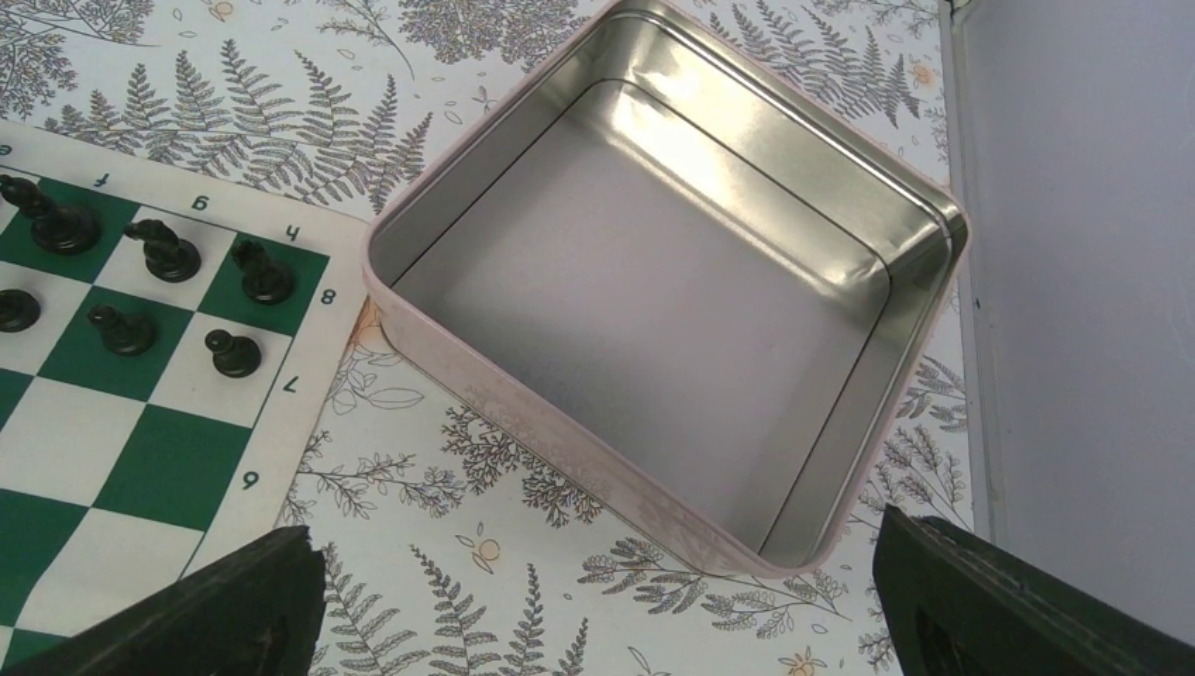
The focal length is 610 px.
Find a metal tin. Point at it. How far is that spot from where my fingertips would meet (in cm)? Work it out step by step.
Where the fingertips would meet: pixel (612, 558), depth ≈ 9.5 cm
Metal tin: pixel (661, 261), depth ≈ 28.0 cm
Forward = object depth − fingertip depth = 28.0 − 9.5 = 18.5 cm
Right of the fingertips ≈ 2.7 cm
Down from the fingertips ≈ -7.2 cm
Total distance = √(forward² + right² + down²) = √(18.5² + 2.7² + (-7.2)²) = 20.0 cm
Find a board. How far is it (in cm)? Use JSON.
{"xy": [151, 444], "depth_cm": 20.9}
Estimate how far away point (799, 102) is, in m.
0.263
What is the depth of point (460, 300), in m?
0.252
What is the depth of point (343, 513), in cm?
21.5
